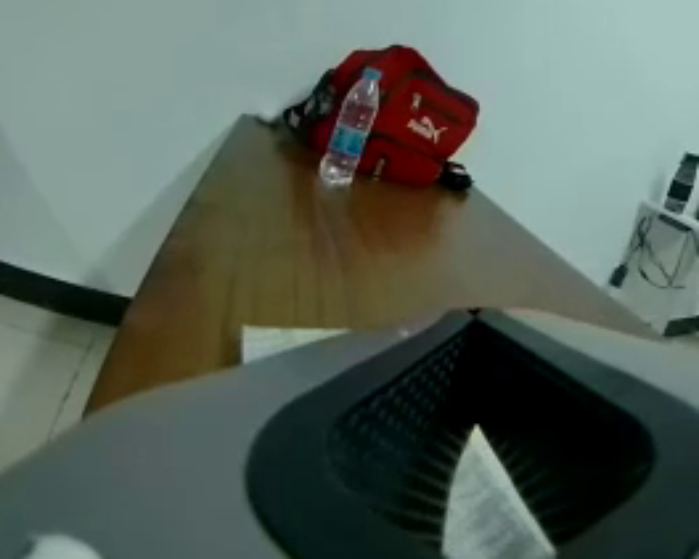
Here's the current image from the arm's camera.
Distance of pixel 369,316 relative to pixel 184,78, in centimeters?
I'd say 81.5 cm.

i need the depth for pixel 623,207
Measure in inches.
51.8 in from the camera.

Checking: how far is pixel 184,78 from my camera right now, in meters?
It's about 0.888 m away.

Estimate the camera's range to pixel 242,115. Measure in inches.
I'd estimate 37.4 in.

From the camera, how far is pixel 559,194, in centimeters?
121.9 cm, roughly.

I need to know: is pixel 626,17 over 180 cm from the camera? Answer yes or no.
No.

